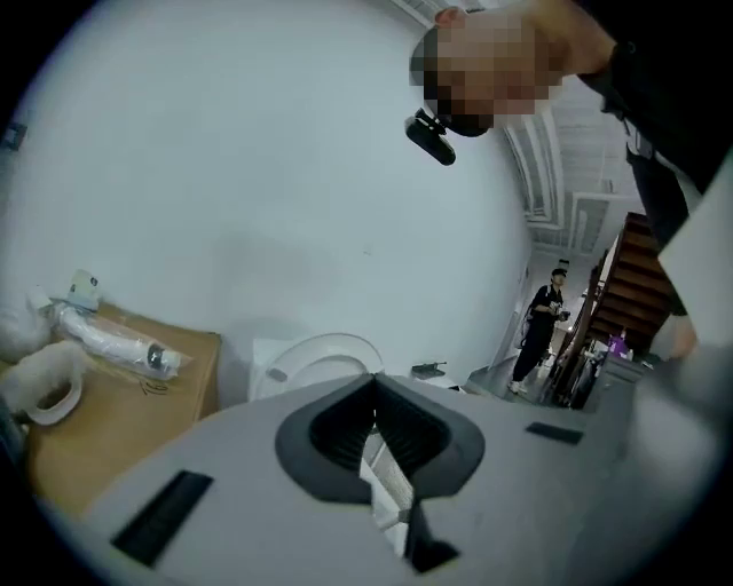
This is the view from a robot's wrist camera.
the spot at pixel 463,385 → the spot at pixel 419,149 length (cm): 216
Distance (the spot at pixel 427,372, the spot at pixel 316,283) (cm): 90
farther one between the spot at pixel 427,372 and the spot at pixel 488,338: spot at pixel 488,338
